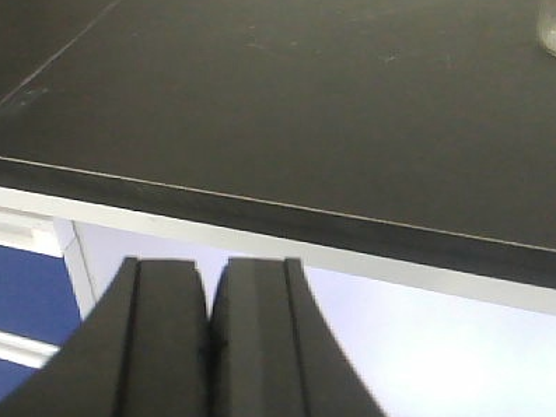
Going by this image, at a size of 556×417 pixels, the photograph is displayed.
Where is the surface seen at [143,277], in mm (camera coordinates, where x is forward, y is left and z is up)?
(109, 21, -11)

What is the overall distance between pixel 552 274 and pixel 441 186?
0.207 ft

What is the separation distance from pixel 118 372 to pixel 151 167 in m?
0.305

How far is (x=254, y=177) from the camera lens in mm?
370

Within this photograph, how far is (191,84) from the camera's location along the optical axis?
17.79 inches

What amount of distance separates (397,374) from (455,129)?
25.24 inches

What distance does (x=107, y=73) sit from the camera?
472mm

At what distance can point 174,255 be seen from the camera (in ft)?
1.586

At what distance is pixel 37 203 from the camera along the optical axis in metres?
0.422

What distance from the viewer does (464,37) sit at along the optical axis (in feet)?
1.560

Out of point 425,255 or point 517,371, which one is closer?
point 425,255

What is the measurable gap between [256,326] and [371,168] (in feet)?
0.924

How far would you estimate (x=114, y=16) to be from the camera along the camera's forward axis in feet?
1.790

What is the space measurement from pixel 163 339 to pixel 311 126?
0.316 m

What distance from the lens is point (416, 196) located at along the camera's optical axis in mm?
352

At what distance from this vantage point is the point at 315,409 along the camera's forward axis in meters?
0.082

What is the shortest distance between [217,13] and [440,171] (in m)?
0.253

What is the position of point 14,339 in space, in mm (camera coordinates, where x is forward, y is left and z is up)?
(589, 223, -111)

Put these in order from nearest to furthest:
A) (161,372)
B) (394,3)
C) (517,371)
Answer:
(161,372), (394,3), (517,371)

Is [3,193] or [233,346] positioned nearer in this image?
[233,346]

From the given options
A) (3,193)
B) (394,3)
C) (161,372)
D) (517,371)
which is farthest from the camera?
(517,371)

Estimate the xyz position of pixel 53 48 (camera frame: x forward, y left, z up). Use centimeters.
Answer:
(51.1, 17.2, 12.3)

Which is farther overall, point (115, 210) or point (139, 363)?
point (115, 210)
